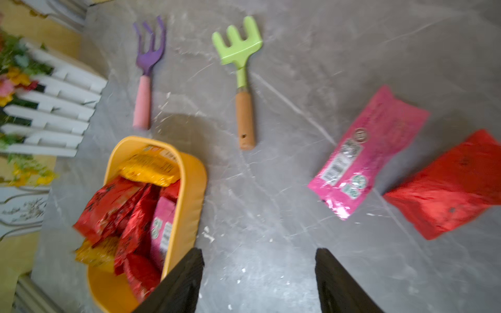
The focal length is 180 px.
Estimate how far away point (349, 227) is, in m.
0.214
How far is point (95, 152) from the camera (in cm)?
42.3
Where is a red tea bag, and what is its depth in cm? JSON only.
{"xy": [455, 186], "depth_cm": 15.5}
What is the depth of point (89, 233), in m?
0.255
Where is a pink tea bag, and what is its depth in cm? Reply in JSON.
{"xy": [365, 162], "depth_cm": 18.1}
